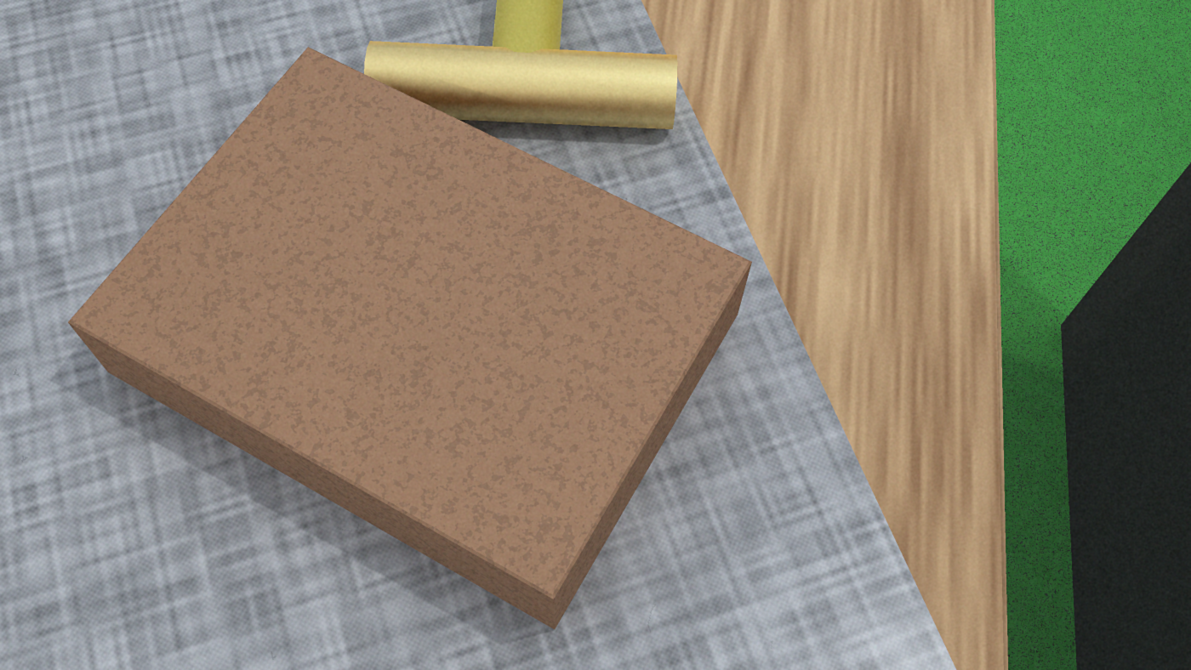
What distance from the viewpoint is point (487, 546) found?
33.2cm

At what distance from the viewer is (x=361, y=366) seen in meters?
0.356

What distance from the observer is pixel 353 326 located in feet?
1.189

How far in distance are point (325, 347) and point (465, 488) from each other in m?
0.062

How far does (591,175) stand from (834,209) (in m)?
0.088

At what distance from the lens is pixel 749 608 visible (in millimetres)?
364

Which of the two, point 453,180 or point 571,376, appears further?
point 453,180

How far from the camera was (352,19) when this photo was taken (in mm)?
464

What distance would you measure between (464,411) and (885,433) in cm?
13.9

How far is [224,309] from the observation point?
1.194 ft

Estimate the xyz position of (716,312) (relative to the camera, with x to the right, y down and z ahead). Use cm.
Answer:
(3.7, -0.7, 36.7)

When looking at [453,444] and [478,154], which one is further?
[478,154]

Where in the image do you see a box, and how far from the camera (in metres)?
(421, 326), 0.363 metres

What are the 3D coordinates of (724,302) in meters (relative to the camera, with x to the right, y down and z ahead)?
(0.040, -0.010, 0.369)

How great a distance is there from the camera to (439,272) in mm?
371

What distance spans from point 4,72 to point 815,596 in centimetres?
34.9

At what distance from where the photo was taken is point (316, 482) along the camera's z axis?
1.195ft

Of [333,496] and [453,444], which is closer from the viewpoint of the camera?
[453,444]
